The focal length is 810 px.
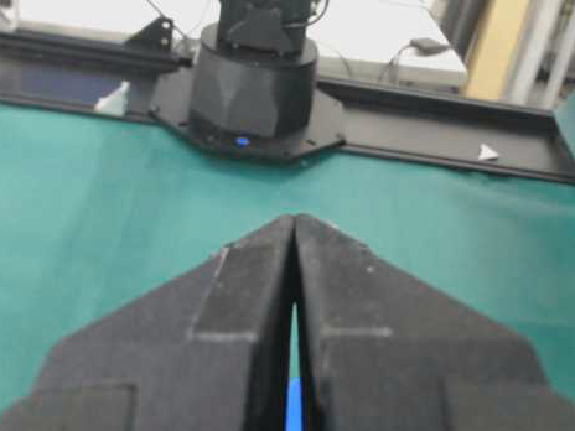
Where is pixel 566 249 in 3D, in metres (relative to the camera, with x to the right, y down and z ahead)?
(0.254, 0.031, 0.729)

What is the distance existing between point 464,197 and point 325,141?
0.147 m

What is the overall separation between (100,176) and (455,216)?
1.073 feet

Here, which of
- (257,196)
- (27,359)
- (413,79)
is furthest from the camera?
(413,79)

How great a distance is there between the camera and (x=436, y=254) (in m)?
0.689

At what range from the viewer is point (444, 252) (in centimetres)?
69.5

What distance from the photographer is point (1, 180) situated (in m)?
0.693

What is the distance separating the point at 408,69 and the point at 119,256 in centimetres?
65.3

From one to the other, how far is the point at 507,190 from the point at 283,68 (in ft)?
0.863

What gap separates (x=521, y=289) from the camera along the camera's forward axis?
2.172ft

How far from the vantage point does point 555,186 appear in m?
0.837

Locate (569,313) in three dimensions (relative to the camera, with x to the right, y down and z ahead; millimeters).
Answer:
(225, 79, 642)

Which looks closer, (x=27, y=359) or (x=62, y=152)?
(x=27, y=359)

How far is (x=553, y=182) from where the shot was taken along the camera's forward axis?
0.840 m

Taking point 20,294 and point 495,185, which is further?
point 495,185

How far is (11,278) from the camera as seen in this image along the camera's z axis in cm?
58.0

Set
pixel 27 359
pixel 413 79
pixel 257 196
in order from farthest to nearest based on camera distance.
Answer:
pixel 413 79 > pixel 257 196 > pixel 27 359

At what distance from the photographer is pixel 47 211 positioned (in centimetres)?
66.2

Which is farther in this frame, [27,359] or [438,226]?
[438,226]

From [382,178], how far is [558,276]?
0.197 meters

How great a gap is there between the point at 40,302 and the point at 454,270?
0.330 metres

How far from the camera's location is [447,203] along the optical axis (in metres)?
0.772

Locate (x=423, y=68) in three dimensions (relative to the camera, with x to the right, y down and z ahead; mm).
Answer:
(194, -210, 1147)
